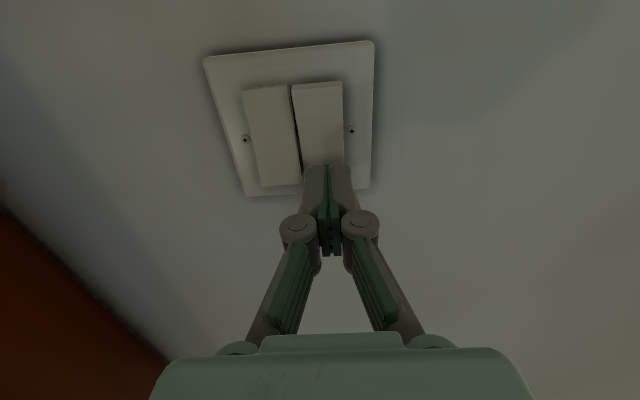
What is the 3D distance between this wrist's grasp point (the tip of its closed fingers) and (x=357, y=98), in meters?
0.055

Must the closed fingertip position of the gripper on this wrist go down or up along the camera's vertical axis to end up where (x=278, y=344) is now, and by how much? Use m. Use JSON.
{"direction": "down", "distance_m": 0.034}

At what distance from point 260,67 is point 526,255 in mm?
258

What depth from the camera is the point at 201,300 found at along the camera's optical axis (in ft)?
0.891

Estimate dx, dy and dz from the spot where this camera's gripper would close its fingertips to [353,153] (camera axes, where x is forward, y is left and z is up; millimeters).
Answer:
(22, -16, 27)

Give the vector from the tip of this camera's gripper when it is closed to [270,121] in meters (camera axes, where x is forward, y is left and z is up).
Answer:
(0.005, 0.032, 0.041)

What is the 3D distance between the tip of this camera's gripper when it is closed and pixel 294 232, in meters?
0.042

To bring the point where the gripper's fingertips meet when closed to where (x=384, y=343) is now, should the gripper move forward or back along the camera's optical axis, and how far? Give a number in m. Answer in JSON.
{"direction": "back", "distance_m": 0.079}

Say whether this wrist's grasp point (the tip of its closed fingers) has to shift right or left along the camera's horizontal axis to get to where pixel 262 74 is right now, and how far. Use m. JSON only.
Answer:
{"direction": "left", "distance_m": 0.034}

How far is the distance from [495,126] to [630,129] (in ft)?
0.270

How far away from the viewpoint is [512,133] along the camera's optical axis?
6.30 inches

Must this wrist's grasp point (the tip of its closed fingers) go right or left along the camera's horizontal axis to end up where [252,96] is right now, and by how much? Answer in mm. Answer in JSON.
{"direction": "left", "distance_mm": 39}

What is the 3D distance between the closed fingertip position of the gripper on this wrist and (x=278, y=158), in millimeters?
40

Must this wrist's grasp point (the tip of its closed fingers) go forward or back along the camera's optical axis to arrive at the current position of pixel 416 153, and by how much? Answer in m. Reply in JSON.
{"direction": "forward", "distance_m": 0.032}

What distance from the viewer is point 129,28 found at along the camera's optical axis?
0.420ft

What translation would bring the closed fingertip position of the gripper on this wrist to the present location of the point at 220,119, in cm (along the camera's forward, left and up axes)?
(1.1, 6.1, 4.4)

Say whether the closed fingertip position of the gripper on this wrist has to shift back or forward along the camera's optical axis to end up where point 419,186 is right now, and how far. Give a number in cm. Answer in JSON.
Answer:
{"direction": "forward", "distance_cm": 4.8}

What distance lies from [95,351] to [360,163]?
316 millimetres

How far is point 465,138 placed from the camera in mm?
162

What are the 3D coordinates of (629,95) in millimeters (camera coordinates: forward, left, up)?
(146, -173, 59)
